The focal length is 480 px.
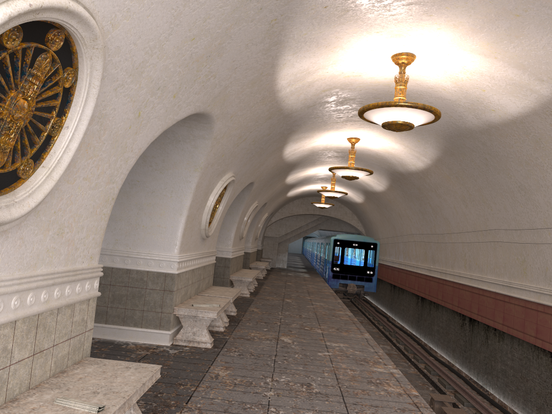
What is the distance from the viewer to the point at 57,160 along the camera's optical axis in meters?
2.72

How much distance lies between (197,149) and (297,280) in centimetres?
1423

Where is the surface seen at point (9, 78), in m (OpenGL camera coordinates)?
(-1.20, 0.58, -2.16)

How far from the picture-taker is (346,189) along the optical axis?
19.7 metres

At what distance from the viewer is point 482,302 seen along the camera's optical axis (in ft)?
32.4

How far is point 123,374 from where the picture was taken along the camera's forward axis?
3433 mm

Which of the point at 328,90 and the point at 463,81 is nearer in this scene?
the point at 463,81

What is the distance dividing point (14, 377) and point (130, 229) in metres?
3.94

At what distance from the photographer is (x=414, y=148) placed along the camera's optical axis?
10.1 meters

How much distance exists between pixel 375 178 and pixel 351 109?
667cm

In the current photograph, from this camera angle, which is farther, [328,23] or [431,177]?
[431,177]

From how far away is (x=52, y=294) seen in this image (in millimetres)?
3140

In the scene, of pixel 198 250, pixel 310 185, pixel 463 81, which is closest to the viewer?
pixel 463 81

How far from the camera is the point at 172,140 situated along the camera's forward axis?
5989mm

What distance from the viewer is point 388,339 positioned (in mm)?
14436

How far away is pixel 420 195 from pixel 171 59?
1030cm

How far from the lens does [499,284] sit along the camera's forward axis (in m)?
9.11

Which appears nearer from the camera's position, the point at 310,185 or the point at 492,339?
the point at 492,339

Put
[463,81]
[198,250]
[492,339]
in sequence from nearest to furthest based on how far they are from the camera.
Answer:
1. [463,81]
2. [198,250]
3. [492,339]

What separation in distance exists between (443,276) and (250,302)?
200 inches

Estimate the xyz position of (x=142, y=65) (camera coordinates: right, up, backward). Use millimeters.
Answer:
(-913, 964, -3258)

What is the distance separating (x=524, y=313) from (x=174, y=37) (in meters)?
7.48

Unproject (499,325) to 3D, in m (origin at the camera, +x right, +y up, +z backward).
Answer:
(4.21, -2.24, -9.02)
